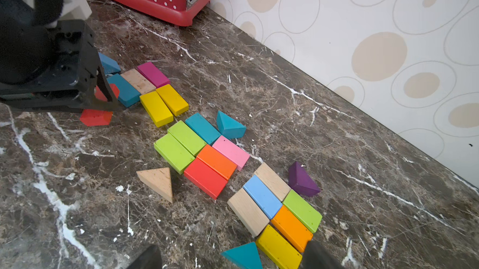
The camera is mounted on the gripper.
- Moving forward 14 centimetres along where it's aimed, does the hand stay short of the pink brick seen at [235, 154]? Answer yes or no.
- yes
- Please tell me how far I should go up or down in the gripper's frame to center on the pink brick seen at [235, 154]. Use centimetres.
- 5.6 centimetres down
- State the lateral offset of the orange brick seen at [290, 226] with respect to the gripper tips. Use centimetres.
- 7.9 centimetres to the right
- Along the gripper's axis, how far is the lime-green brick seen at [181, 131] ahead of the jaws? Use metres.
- 0.215 metres
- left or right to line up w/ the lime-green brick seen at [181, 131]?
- left
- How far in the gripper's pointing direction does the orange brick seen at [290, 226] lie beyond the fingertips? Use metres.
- 0.127 metres
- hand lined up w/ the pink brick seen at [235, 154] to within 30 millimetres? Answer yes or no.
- no
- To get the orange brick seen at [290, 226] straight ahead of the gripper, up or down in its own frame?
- down
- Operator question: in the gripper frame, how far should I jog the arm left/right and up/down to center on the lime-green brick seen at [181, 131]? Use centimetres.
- 8.8 centimetres to the left, 2.4 centimetres down
